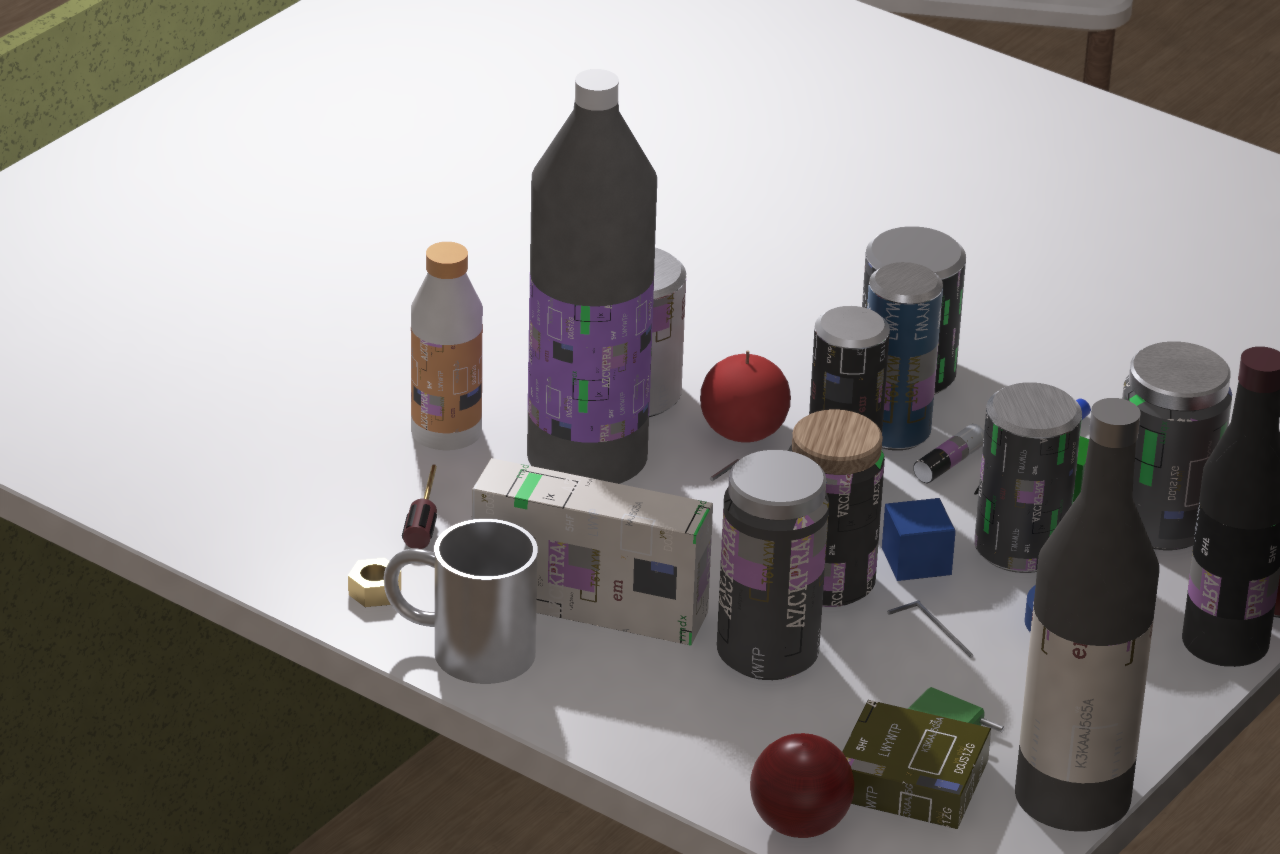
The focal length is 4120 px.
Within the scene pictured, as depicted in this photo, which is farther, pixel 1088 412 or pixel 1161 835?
pixel 1161 835

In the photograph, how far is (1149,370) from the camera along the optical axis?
9.398 ft

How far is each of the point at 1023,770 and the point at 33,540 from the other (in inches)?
45.44

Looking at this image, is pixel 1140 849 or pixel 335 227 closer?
pixel 335 227

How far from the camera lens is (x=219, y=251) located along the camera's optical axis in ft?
10.541

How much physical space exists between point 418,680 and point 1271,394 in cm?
59.8

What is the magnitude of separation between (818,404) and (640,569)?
0.716ft

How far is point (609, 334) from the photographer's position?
2889mm

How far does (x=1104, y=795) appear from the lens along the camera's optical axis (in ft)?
8.678

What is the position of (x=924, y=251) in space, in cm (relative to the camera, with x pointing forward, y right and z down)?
(303.3, 20.9, -12.9)

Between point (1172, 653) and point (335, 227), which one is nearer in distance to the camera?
point (1172, 653)

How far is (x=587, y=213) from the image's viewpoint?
2832mm

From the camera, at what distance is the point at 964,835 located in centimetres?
265.1

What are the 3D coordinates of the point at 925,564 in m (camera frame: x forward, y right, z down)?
(2.874, 0.199, 0.096)

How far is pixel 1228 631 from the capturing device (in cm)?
279.1

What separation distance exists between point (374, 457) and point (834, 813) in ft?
1.758

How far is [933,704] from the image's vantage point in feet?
8.996
